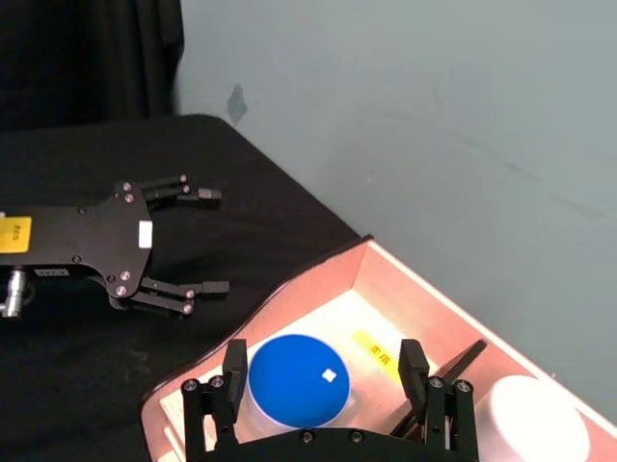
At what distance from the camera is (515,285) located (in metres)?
0.382

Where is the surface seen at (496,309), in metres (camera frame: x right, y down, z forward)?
(0.206, 0.084, 0.406)

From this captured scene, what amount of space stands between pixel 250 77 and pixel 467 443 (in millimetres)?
643

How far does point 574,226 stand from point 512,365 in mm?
164

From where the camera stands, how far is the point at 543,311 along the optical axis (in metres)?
0.367

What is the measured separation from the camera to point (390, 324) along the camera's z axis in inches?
11.83

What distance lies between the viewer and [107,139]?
62.3 cm

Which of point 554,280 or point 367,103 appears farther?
point 367,103

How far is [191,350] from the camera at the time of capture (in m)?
0.348

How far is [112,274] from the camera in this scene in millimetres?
239

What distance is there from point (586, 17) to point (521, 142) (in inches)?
3.94

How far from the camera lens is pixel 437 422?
0.122 meters

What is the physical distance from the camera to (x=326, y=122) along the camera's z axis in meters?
0.530

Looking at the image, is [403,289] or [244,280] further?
[244,280]

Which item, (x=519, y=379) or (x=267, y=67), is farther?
(x=267, y=67)

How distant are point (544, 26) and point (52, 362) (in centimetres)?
49.0

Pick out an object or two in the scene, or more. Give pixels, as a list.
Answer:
- blue lid (300, 380)

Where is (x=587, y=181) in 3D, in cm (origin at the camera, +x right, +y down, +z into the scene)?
(23.0, -4.1, 30.7)
